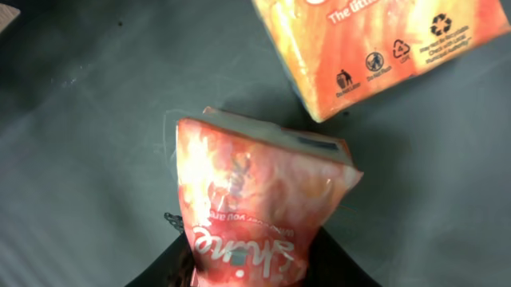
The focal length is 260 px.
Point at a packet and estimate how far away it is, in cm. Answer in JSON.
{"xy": [268, 175], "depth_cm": 6.5}
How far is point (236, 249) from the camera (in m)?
0.068
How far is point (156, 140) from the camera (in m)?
0.108
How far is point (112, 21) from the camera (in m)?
0.098
